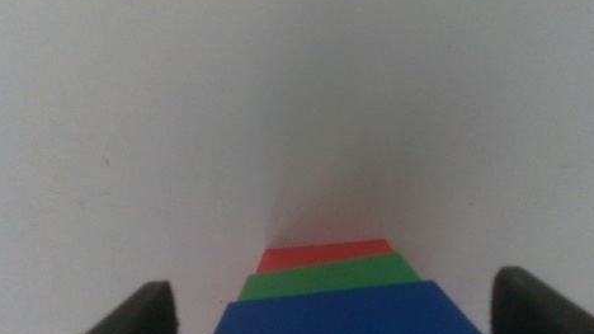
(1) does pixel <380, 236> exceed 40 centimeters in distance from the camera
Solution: No.
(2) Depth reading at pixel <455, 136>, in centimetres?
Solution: 22.7 centimeters.
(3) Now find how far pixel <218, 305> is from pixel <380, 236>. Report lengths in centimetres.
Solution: 6.8 centimeters.
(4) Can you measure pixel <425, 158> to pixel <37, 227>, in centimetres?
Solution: 15.0 centimeters.
